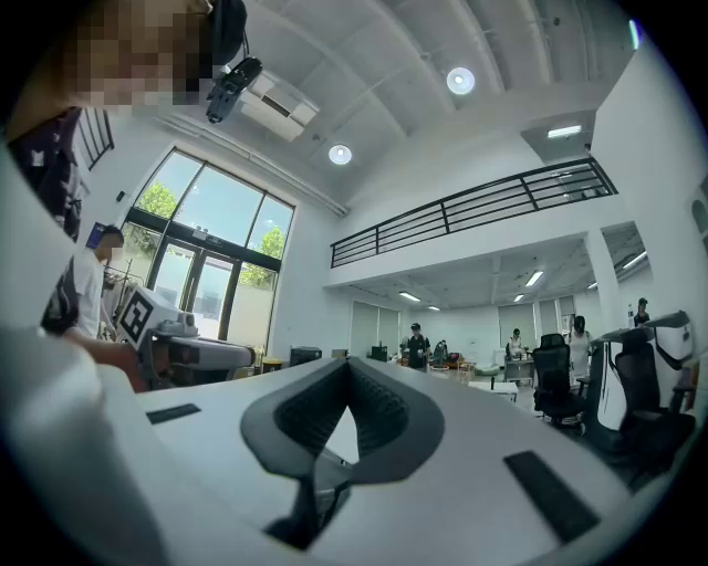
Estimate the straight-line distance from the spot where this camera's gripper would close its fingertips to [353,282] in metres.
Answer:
3.958

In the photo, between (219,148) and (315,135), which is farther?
(315,135)

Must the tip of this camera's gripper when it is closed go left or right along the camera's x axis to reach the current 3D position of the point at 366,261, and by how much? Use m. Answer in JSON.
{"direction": "right", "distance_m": 0.342}

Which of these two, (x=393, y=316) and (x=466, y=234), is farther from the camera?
(x=393, y=316)

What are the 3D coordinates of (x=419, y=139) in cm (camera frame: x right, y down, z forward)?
(189.3, -389.7, 367.9)

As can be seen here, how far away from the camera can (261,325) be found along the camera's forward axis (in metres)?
3.643

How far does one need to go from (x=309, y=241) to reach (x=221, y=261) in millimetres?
2376

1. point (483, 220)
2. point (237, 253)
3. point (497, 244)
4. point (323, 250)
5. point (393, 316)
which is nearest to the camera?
point (497, 244)

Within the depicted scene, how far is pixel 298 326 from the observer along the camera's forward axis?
408.5cm

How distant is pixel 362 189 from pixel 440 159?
2.492 meters

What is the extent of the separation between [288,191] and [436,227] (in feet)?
13.140

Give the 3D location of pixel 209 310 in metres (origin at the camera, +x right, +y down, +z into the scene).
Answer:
(-3.003, 0.656, 2.869)

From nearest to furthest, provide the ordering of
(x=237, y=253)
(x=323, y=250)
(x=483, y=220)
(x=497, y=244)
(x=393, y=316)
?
(x=497, y=244) < (x=483, y=220) < (x=237, y=253) < (x=323, y=250) < (x=393, y=316)

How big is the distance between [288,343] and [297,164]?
201.49 inches

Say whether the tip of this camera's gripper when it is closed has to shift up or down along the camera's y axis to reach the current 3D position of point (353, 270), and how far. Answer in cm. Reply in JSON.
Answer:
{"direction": "up", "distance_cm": 26.8}

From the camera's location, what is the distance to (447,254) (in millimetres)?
2541

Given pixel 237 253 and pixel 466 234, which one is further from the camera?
pixel 237 253

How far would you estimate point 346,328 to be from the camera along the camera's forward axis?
209.51 inches

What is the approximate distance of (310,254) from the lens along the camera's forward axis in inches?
184.62

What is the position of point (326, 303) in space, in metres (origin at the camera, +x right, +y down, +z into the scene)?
(-0.749, 0.727, 4.898)

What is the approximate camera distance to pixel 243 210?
3597 mm

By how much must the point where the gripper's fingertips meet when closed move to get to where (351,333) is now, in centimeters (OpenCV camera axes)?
(-2.2, 176.8, 532.9)

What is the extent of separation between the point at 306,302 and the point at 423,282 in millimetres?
3157

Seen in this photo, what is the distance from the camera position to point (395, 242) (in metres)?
3.688

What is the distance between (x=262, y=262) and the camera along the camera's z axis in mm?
3827

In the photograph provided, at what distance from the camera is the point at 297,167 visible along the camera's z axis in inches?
171.95

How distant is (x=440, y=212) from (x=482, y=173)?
1.336 metres
